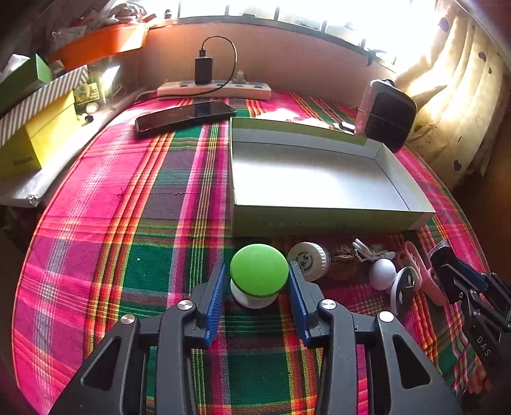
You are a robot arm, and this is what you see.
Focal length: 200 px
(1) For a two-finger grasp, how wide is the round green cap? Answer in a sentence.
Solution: My estimate is 32 millimeters.
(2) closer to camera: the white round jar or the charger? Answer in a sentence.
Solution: The white round jar is closer to the camera.
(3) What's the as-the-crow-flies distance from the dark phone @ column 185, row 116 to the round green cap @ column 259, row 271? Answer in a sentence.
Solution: They're about 258 millimeters apart.
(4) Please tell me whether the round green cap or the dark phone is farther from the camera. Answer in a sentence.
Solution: My answer is the dark phone.
